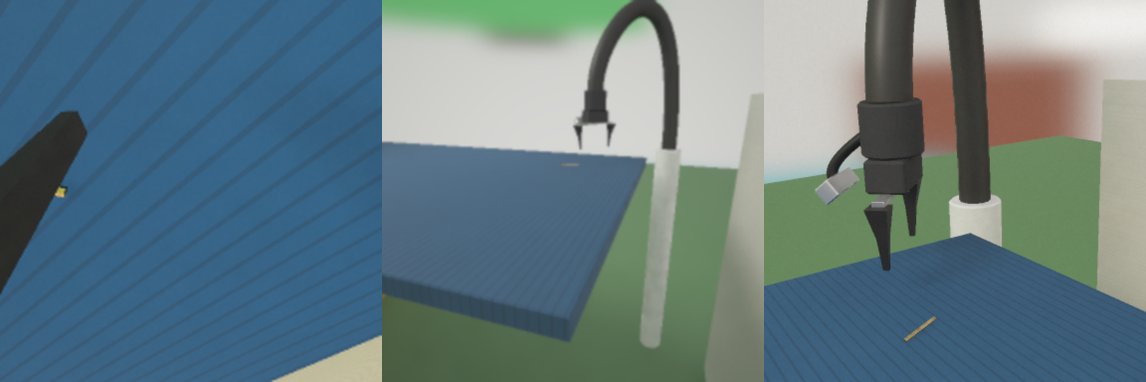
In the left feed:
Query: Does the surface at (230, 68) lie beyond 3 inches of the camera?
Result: yes
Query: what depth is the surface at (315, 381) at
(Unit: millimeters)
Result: 678 millimeters
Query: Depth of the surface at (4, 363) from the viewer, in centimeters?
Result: 33.5 centimeters
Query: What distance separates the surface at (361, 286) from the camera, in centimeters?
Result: 21.3 centimeters
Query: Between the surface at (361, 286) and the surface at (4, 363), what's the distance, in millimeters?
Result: 231 millimeters
